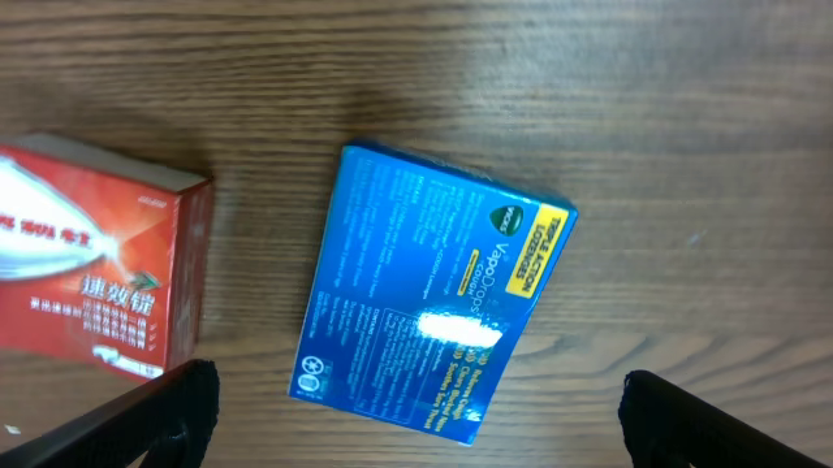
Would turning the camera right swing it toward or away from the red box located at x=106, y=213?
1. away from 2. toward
1.
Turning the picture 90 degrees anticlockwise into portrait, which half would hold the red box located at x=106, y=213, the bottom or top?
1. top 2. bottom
2.
